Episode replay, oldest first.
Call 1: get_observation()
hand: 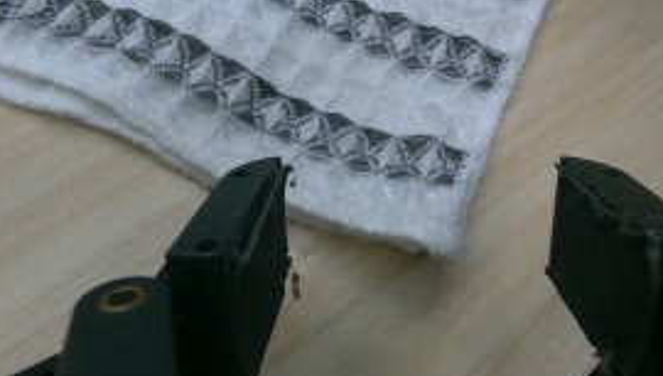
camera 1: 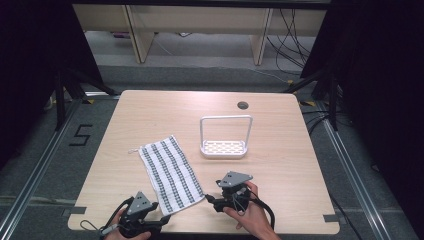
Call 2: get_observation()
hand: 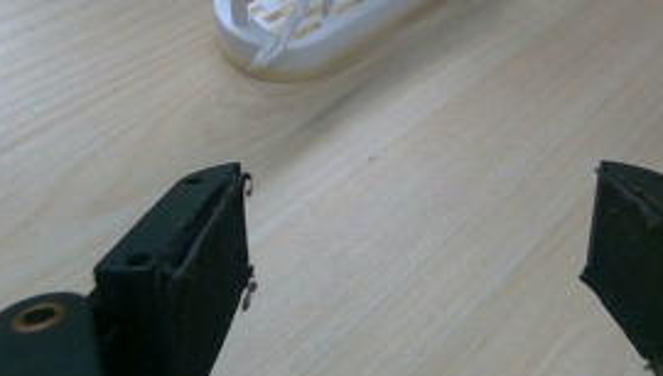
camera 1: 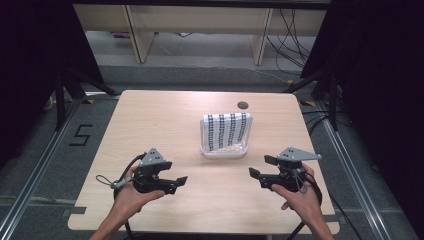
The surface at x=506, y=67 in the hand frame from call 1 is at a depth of 5 in.
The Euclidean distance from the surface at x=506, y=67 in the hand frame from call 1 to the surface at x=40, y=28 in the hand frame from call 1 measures 5 in.
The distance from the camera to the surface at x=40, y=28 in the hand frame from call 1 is 5 in.
